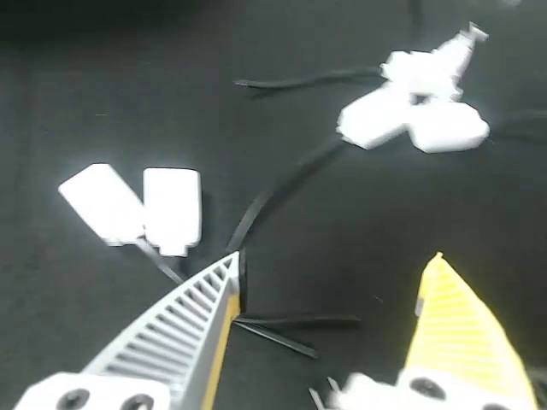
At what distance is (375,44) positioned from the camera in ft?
1.181

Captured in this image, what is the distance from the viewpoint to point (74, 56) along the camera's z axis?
310mm

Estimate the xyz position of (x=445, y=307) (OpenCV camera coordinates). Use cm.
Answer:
(4.4, 2.6, 9.5)

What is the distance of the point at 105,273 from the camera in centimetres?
23.9

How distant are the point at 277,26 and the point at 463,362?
33.8 cm

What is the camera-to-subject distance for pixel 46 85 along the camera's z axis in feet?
0.966

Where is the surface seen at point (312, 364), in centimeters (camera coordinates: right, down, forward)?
(2.8, 9.7, 23.0)

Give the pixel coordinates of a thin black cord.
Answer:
(282,192)

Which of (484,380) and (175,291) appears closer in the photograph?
(484,380)

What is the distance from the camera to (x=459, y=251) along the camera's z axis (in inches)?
10.78

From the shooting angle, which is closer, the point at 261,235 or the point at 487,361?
the point at 487,361

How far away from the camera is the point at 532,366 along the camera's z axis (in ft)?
0.799

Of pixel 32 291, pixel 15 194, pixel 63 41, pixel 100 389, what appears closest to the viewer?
pixel 100 389

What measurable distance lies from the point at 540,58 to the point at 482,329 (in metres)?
0.403

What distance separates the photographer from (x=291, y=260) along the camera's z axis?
0.257m

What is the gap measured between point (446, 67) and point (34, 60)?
0.327 metres

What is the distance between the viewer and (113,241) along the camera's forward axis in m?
0.235

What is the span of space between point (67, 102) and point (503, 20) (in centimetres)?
42.4
